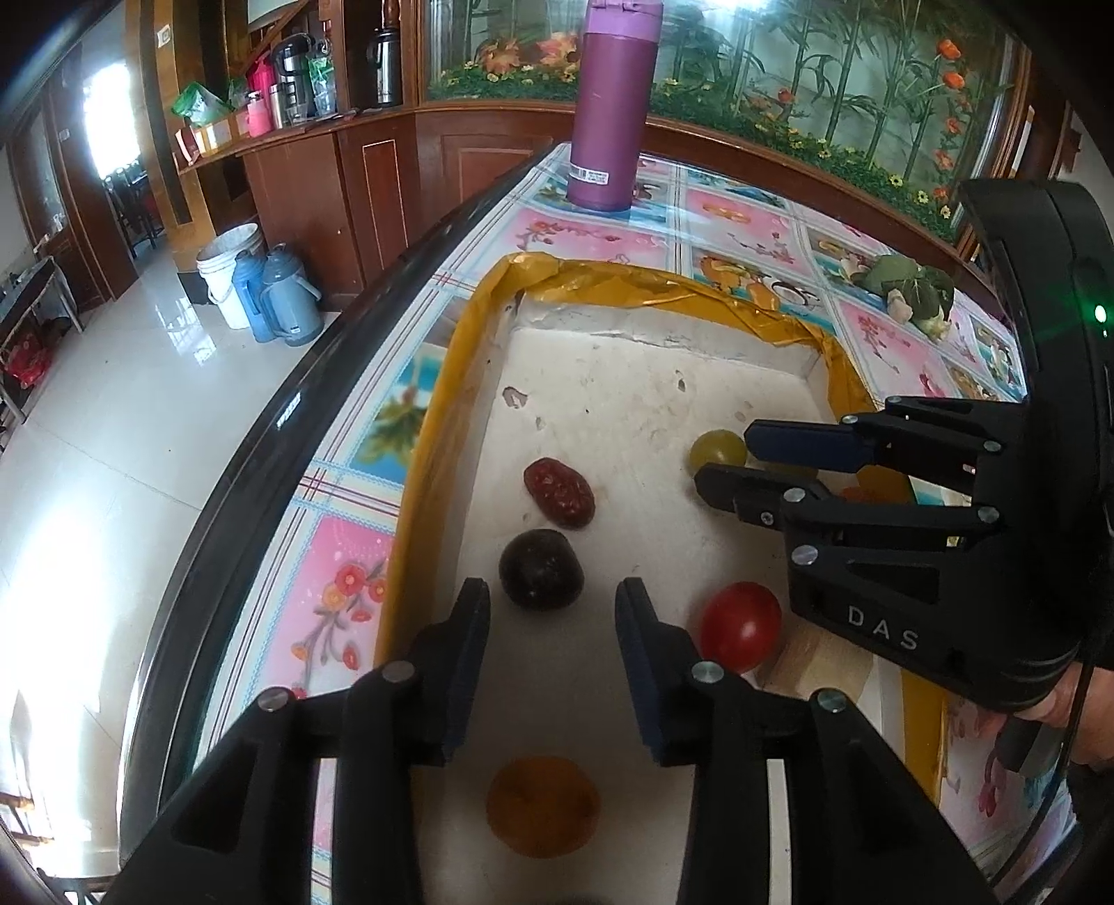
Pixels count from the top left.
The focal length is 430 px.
Query: How long is the red date at its longest point?
Result: 0.029m
Query: How much is the width of the red date?
Result: 0.020m
Query: Could you estimate how far the cherry tomato at pixel [740, 624] is from the camera?
Result: 0.119m
Query: How far is the red date from me, looking through this camera?
Result: 0.151m
Query: What's the spatial distance between the cherry tomato at pixel [740, 624] and the red date at pixel [558, 488]?
Result: 0.077m
